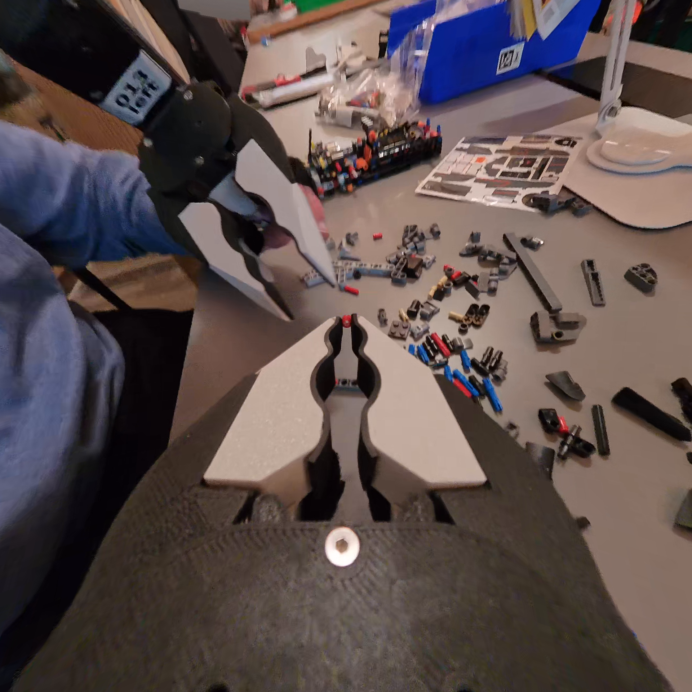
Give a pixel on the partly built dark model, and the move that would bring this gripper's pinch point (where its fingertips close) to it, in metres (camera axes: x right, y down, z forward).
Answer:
(374, 157), offset (0.038, -0.241, 0.241)

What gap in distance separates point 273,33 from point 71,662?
2.163 m

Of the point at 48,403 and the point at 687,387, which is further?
the point at 48,403

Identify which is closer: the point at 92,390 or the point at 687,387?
the point at 687,387

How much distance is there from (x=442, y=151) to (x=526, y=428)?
0.403 m

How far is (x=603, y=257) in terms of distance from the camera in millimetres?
253

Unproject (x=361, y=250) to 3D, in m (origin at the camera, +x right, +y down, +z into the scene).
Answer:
(0.018, -0.107, 0.325)

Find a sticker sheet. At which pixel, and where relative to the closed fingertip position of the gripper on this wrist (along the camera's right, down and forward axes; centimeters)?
(498, 168), offset (18.8, -20.4, 20.7)

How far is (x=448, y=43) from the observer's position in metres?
0.451

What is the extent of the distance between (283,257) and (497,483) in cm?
33.1

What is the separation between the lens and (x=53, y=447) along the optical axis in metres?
0.234

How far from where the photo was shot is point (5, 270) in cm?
25.3

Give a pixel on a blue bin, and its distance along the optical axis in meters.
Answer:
[468,56], 0.471 meters

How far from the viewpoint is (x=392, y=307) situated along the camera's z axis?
26.9cm

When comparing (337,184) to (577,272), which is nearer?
(577,272)

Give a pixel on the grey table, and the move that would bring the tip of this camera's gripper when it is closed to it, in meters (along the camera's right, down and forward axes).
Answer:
[239,337], offset (-0.105, 0.006, 0.132)

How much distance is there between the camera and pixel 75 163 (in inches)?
12.35

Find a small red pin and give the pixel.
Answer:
(347, 320)

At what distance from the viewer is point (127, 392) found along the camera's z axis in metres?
0.343

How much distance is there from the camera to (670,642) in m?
0.127

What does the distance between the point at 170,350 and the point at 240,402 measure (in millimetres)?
375

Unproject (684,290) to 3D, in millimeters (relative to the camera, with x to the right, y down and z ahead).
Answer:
(257, -42, 220)
